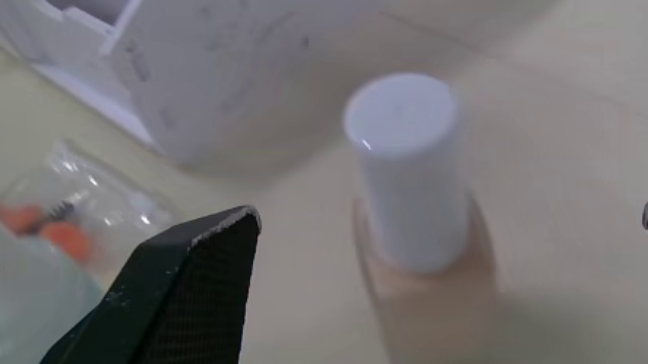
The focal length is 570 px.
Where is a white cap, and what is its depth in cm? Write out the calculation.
Pixel: (404, 116)
Endpoints: (363, 186), (458, 162)
Apparent span = √((458 - 363)² + (186 - 162)²) = 98 px
Actual span ≈ 2.1 cm
Distance = focal length · actual span / apparent span = 570 · 2.1 / 98 = 12.2 cm
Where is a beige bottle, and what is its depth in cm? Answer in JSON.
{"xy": [420, 227], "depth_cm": 12.7}
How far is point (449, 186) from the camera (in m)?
0.121
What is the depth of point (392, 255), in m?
0.137
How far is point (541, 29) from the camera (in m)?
0.290
